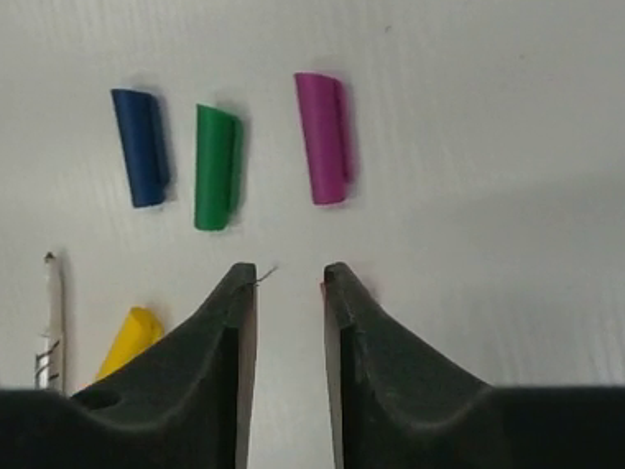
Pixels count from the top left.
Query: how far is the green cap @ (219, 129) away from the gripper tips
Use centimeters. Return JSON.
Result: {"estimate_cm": 7.8}
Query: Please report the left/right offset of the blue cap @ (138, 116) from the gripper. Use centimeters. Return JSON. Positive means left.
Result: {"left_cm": 5.2}
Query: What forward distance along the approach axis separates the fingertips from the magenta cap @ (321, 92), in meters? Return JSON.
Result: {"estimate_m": 0.072}
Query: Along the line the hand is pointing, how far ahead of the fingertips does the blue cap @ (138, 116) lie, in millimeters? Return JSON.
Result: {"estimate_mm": 82}
